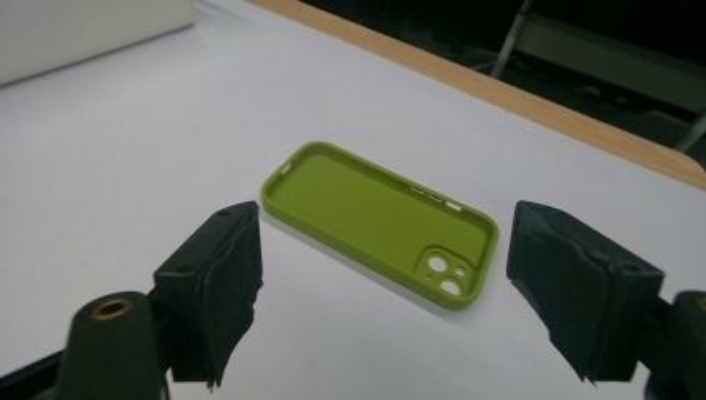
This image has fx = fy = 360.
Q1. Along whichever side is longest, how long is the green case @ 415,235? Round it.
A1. Around 15 centimeters, longest side.

